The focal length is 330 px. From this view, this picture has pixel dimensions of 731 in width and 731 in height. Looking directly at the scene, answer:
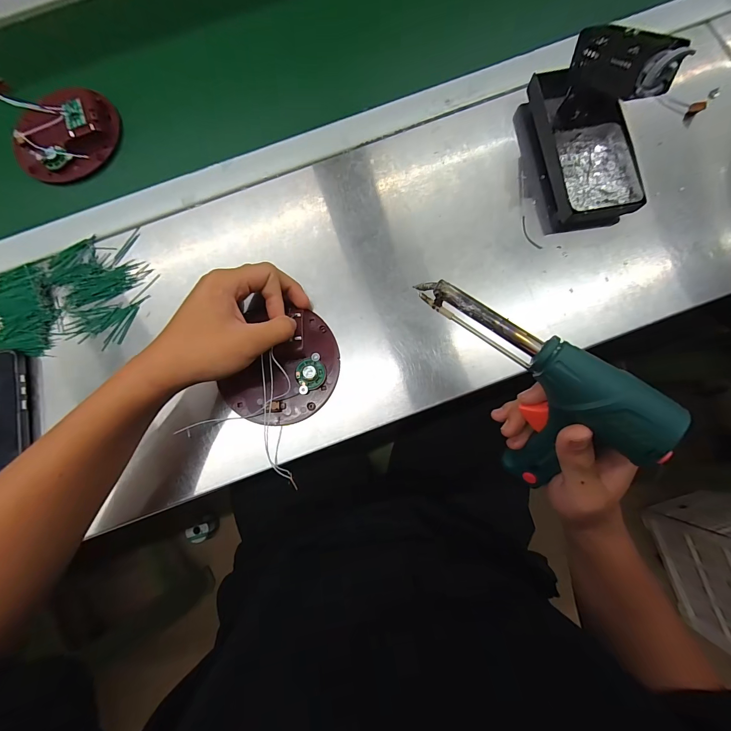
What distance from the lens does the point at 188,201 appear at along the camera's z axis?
365 mm

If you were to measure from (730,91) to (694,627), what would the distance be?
121.0 centimetres

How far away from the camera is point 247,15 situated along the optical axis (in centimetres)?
46.3

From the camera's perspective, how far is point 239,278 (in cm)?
27.5

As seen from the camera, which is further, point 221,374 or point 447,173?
point 447,173

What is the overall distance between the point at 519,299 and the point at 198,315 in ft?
0.997

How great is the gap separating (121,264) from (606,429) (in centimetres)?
46.5

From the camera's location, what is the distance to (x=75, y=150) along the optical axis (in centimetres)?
36.8

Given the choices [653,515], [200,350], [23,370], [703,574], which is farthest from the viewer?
[653,515]

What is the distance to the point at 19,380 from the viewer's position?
0.335 metres

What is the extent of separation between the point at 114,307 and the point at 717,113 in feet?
2.283

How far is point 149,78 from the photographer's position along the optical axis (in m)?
0.464

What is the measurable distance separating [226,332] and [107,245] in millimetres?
225

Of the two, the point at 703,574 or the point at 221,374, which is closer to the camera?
the point at 221,374

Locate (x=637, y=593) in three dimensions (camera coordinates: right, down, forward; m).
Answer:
(0.224, 0.188, 0.270)

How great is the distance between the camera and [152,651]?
0.809 meters

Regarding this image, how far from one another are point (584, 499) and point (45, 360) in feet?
1.704

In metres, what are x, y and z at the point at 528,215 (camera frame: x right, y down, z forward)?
(0.173, -0.159, 0.350)

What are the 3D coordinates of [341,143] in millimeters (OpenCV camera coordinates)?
(-27, -252, 373)

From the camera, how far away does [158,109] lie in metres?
0.479

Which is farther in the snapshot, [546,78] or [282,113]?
[282,113]

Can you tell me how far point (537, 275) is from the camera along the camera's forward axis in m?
0.338

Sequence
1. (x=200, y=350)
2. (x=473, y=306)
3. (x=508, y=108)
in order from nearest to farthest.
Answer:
(x=473, y=306) < (x=200, y=350) < (x=508, y=108)
